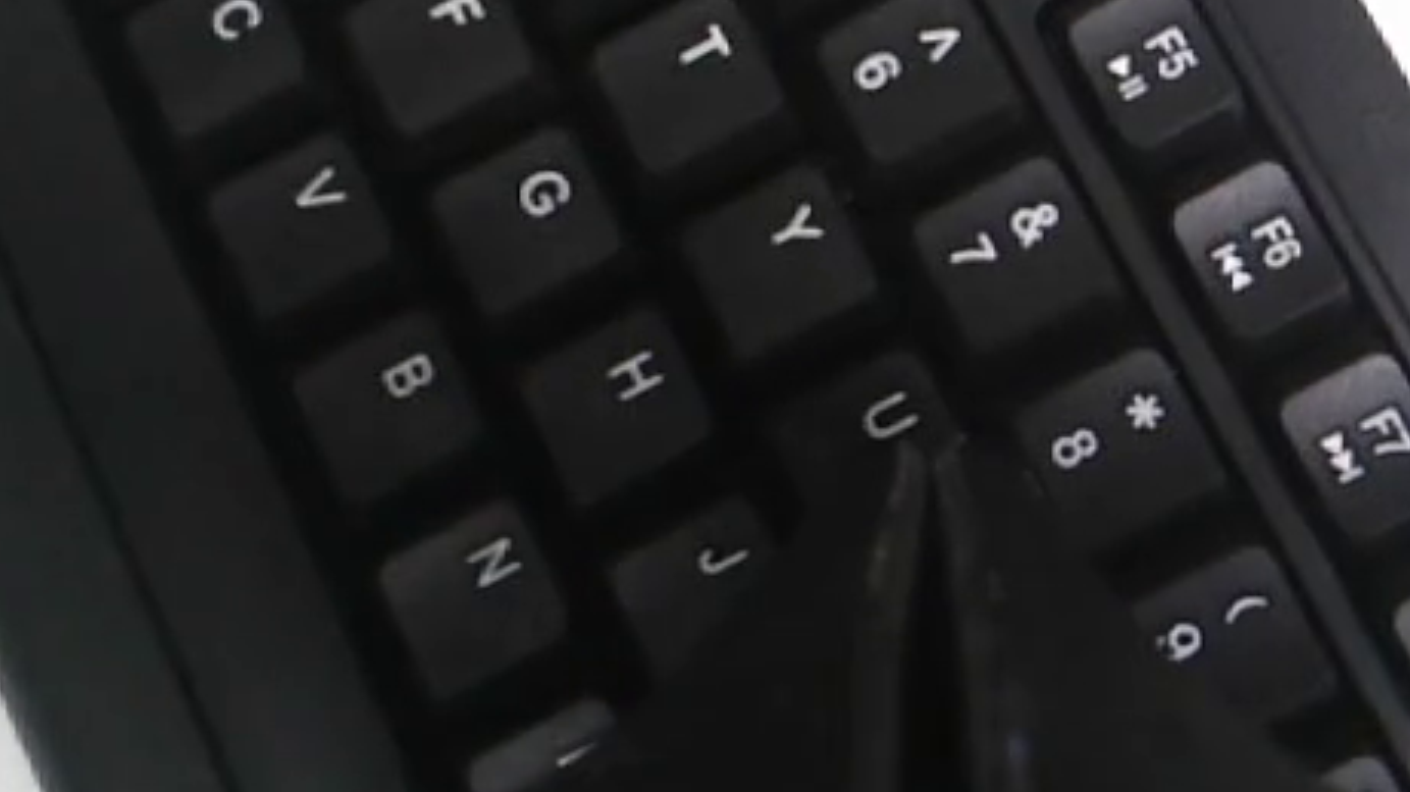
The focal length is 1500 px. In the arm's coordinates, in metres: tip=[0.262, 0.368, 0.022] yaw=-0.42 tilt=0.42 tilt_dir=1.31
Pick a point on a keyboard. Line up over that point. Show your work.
Keyboard: pixel (601, 38)
Going straight down, the gripper lands at: (933, 602)
Gap right in the picture: about -0.032 m
Gap up in the picture: about 0.050 m
Picture right, in the arm's axes = (cos(yaw), sin(yaw)) = (cos(-0.42), sin(-0.42)) = (0.913, -0.408)
Picture up, in the arm's axes = (-sin(yaw), cos(yaw)) = (0.408, 0.913)
Move = gap right * picture right + gap up * picture up = -0.032 * (0.913, -0.408) + 0.050 * (0.408, 0.913) = (-0.009, 0.059) m
Target = tip + move = (0.262, 0.368) + (-0.009, 0.059) = (0.253, 0.427) m
Distance to move = sqrt((-0.009)^2 + 0.059^2) = 0.060 m
Lined up to begin with (within 0.02 m)? 0.060 >= 0.02, so no
